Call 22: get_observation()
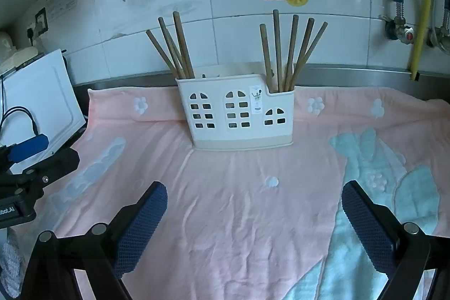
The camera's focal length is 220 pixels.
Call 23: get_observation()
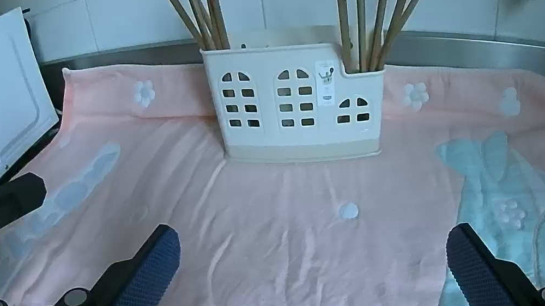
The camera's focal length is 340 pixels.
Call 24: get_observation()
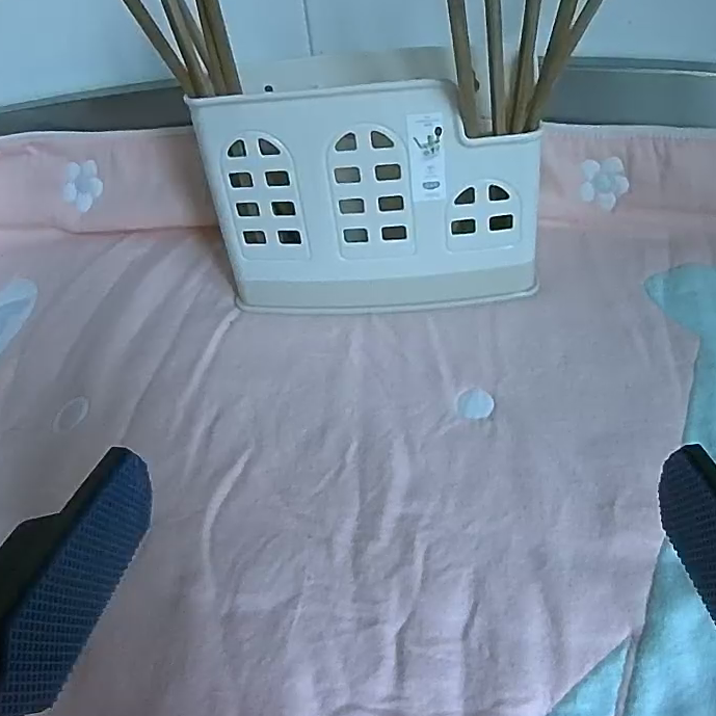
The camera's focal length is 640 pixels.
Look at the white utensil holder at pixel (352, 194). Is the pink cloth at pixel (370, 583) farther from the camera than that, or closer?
Closer

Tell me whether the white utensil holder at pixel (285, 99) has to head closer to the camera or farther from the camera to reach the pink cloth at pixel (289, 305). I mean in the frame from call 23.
Closer

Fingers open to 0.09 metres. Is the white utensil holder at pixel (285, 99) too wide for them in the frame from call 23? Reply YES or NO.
YES

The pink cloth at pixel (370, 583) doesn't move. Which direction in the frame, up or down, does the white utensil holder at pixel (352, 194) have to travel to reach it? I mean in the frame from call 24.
Down

